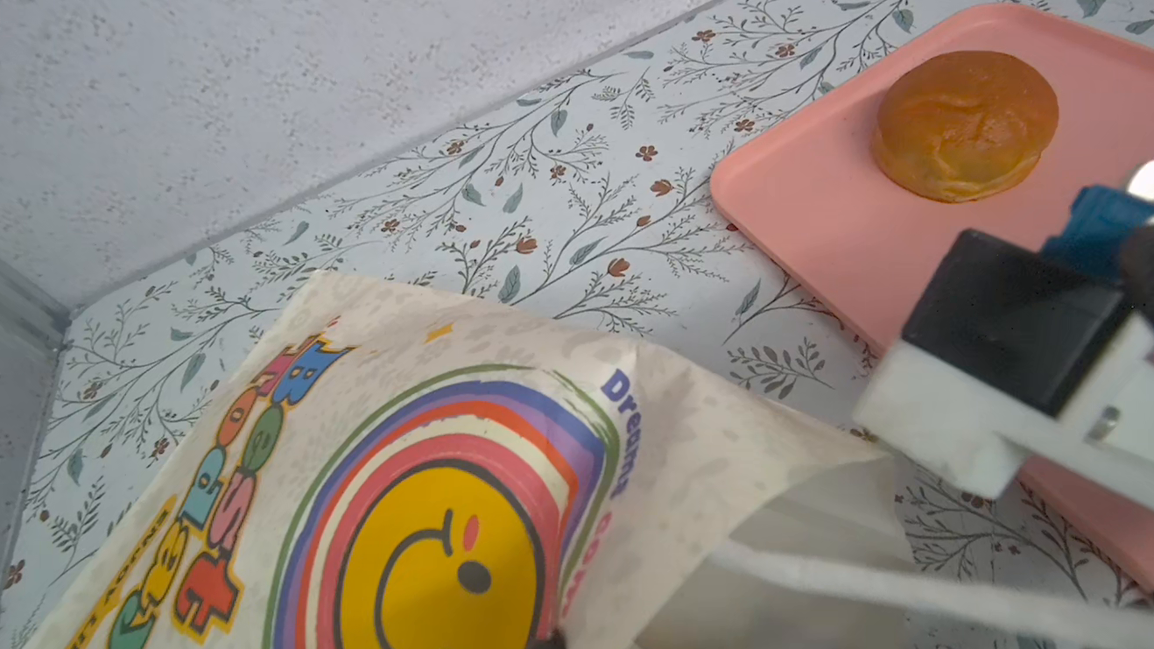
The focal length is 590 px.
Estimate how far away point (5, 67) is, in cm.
43.1
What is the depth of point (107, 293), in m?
0.527
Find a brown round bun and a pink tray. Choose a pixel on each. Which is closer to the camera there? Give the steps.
Brown round bun: at (967, 116), depth ≈ 32.9 cm
Pink tray: at (815, 168), depth ≈ 39.6 cm
Depths: 32.9 < 39.6
Closer to the camera: brown round bun
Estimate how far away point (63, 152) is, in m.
0.481
